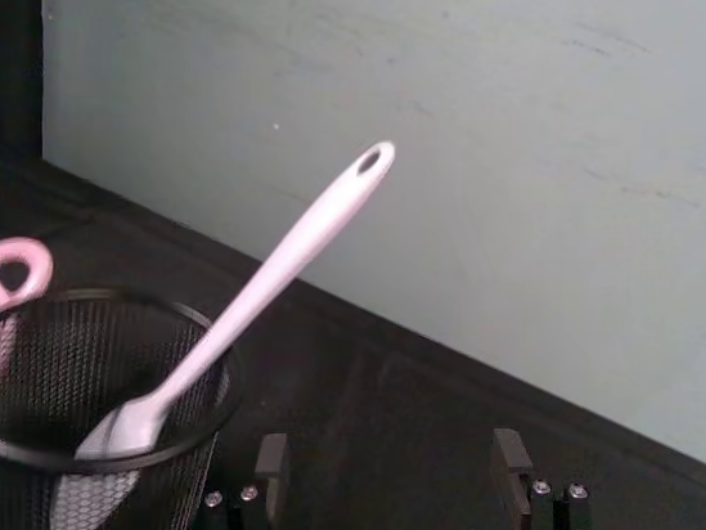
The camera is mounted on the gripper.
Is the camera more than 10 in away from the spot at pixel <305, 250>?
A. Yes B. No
B.
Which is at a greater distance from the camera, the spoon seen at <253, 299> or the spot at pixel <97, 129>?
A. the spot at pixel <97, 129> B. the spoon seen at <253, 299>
A.
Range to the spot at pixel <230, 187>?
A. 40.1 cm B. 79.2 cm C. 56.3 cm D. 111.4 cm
B.
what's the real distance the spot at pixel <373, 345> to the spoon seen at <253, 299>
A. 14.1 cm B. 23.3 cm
B.
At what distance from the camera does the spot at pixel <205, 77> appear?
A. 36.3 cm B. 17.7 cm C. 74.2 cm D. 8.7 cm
C.
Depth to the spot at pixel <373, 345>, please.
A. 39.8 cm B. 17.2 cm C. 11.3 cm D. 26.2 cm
A.
